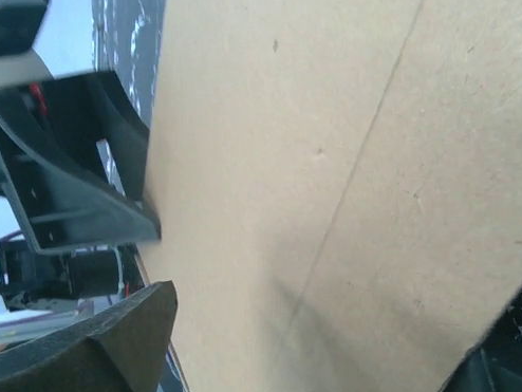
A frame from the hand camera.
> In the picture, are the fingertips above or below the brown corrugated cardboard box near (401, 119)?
below
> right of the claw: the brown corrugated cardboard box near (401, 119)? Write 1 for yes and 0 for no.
1
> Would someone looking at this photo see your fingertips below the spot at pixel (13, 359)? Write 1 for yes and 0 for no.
0
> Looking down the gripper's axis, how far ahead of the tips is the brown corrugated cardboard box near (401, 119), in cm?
0.6
